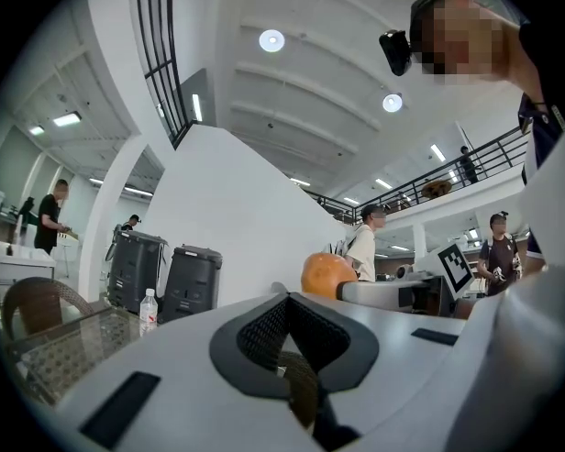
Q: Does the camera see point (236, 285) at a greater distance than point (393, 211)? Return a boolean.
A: False
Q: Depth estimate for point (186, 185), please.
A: 211 cm.
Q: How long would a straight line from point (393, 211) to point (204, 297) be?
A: 521 cm.
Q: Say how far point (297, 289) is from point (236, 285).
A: 106 cm.
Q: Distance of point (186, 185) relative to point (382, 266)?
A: 1023 cm.
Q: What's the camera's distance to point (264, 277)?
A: 220 cm.
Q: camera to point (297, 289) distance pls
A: 234 cm.
